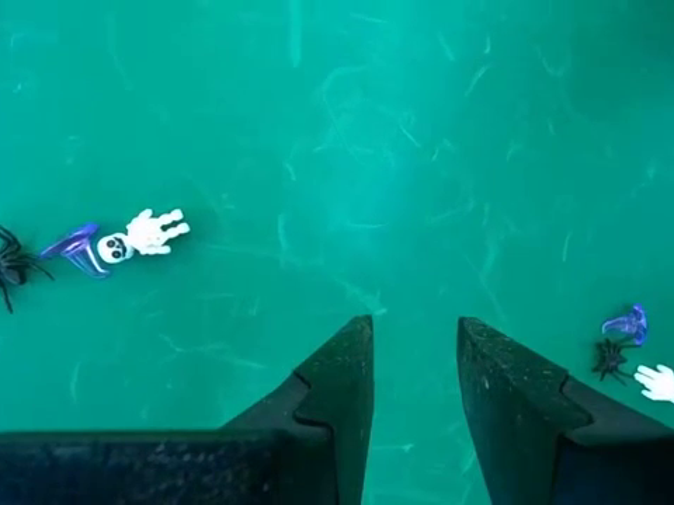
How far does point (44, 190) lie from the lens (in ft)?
0.636

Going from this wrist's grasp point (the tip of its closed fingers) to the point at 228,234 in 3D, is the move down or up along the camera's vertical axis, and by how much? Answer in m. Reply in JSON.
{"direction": "up", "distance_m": 0.028}

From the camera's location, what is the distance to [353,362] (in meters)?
0.079

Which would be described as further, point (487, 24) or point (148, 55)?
point (487, 24)

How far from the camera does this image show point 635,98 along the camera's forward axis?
0.243 meters

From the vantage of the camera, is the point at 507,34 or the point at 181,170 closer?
the point at 181,170

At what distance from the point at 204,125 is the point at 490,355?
0.166 metres

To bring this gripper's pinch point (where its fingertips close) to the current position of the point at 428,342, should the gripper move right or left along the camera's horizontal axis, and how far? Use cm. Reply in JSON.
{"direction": "right", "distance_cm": 2.8}

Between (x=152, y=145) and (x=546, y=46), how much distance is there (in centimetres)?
20.1

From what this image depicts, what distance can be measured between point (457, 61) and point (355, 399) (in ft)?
0.657

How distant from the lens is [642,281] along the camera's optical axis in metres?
0.252

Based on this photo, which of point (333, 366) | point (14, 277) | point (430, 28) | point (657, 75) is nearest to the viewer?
point (333, 366)

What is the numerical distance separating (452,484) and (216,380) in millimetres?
137

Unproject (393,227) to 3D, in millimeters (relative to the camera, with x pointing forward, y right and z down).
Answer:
(222, 28, -12)

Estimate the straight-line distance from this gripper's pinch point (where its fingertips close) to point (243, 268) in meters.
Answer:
0.120

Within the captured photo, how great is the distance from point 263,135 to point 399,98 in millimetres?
67

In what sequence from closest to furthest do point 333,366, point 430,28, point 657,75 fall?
point 333,366
point 430,28
point 657,75

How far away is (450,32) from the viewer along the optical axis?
0.220 metres

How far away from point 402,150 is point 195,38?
103 mm

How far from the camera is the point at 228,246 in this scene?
20.8 cm

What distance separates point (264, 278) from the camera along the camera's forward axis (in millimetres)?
212

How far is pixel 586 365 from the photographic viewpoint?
24.8 centimetres

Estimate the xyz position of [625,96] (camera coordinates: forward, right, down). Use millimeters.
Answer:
(242, 162, -88)

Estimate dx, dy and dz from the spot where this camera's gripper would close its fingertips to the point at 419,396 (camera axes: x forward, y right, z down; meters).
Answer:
(0.123, 0.023, 0.054)

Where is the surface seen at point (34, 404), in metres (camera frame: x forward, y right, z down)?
(0.199, -0.126, 0.064)

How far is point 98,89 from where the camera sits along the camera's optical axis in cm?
19.5

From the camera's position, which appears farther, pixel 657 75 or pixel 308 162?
pixel 657 75
